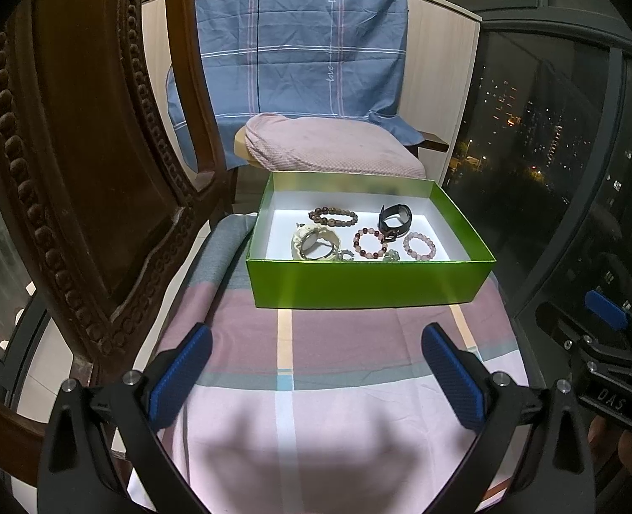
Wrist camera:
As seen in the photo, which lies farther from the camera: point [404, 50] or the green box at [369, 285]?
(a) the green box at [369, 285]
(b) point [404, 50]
b
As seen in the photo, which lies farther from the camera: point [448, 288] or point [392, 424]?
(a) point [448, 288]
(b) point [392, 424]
a
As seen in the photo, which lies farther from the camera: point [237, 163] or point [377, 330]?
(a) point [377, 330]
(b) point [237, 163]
b
